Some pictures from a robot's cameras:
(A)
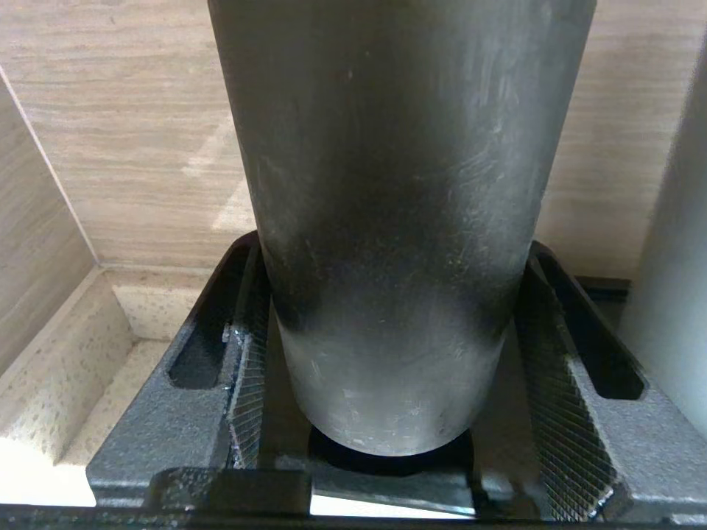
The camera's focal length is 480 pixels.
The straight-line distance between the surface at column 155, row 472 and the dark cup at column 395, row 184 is 7 centimeters.
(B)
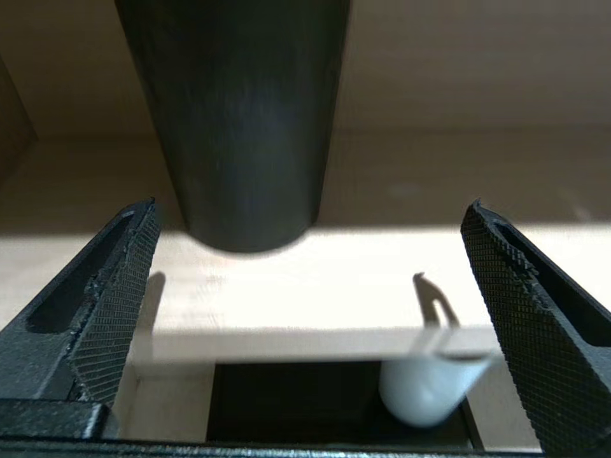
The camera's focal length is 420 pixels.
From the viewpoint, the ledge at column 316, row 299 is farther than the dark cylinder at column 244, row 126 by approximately 3 centimeters.
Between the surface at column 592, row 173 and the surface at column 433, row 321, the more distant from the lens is the surface at column 592, row 173.
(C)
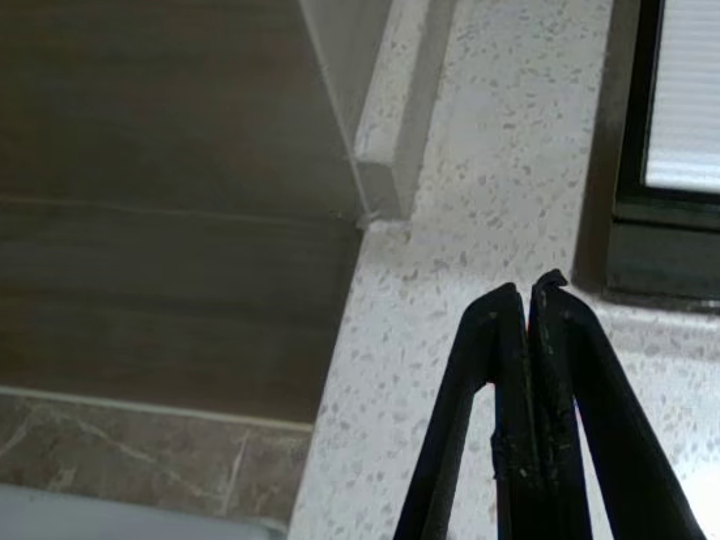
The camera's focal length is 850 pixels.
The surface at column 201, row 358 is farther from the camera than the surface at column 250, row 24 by 23 centimeters.
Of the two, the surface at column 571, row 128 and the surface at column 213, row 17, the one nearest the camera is the surface at column 213, row 17.
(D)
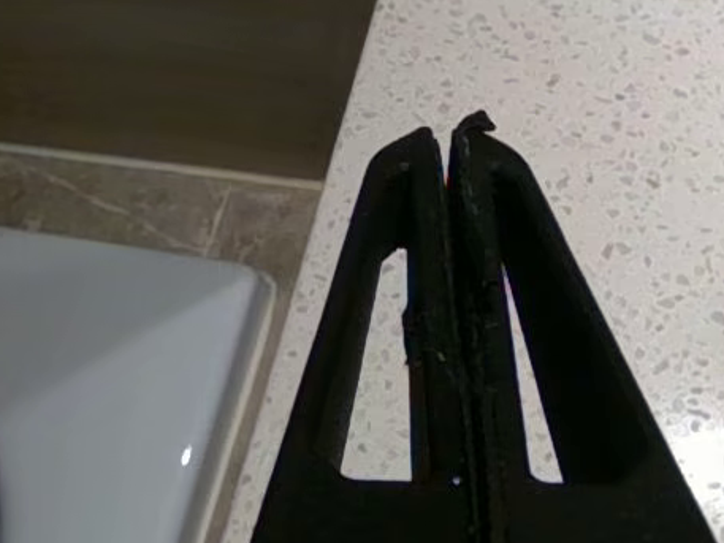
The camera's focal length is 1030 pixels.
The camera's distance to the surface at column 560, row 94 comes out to 37 centimeters.
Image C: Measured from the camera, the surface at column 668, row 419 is 29 centimeters away.
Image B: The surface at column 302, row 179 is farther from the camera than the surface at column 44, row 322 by 8 centimeters.
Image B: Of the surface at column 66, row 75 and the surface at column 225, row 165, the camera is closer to the surface at column 225, row 165.
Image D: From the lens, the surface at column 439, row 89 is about 37 centimeters away.
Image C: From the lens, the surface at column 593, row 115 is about 38 centimeters away.
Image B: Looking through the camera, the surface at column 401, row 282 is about 17 centimeters away.
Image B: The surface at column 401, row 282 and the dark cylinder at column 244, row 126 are 9 centimeters apart.
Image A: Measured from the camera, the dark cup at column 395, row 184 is 9 centimeters away.
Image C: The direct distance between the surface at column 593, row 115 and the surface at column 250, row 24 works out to 16 centimeters.
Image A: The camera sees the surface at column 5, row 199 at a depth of 21 centimeters.
